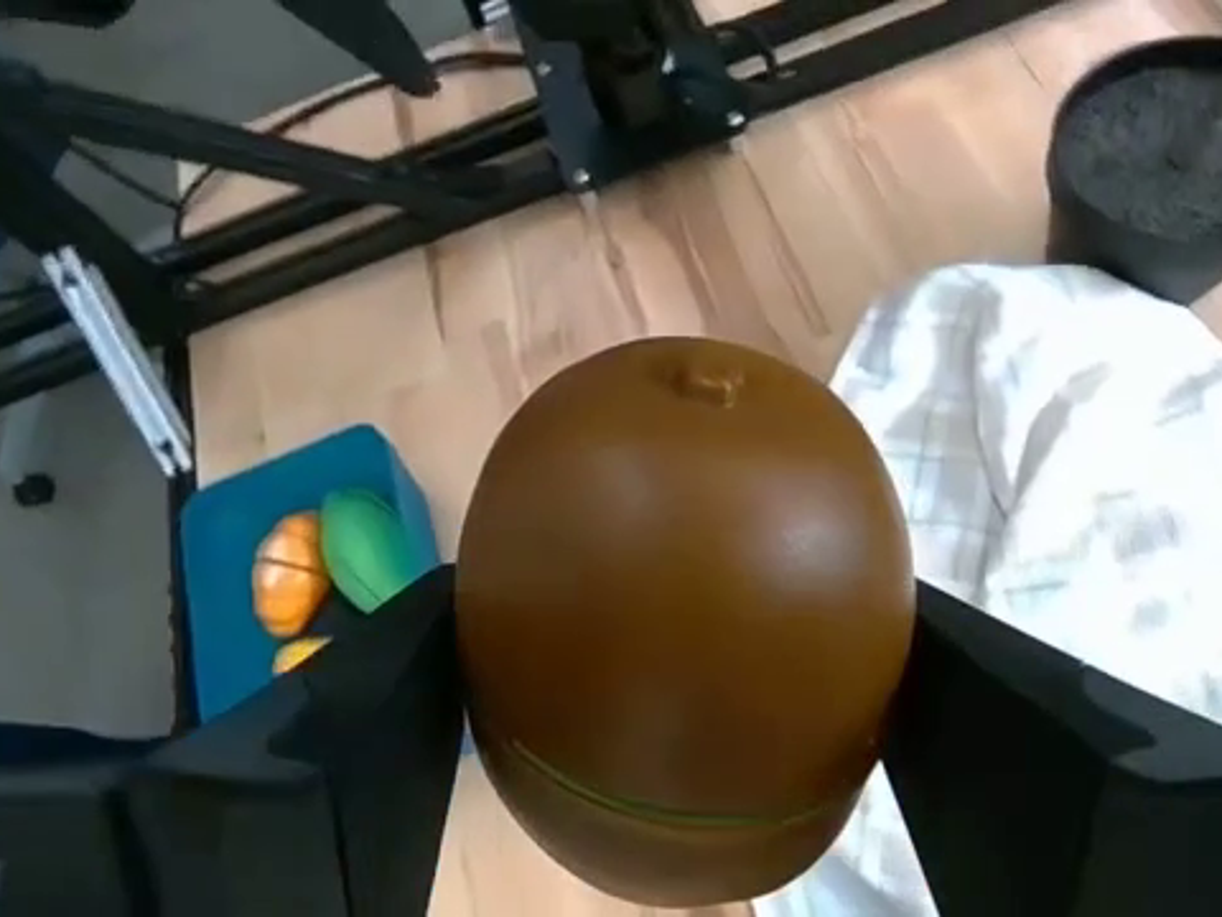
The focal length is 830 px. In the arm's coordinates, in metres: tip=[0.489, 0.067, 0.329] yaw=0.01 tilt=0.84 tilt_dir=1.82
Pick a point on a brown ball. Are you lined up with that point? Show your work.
Brown ball: at (686, 612)
Spot straight below the gripper: (672, 599)
Error right in the picture ~ 0.007 m
Error up in the picture ~ -0.012 m
Picture right, in the arm's axes = (cos(yaw), sin(yaw)) = (cos(0.01), sin(0.01)) = (1.000, 0.010)
Picture up, in the arm's axes = (-sin(yaw), cos(yaw)) = (-0.010, 1.000)
Move = error right * picture right + error up * picture up = 0.007 * (1.000, 0.010) + (-0.012) * (-0.010, 1.000) = (0.007, -0.012) m
Goal = tip + move = (0.489, 0.067) + (0.007, -0.012) = (0.496, 0.055) m
Length of the move = sqrt(0.007**2 + (-0.012)**2) = 0.014 m
Lined up (within 0.02 m)? 0.014 < 0.02, so yes
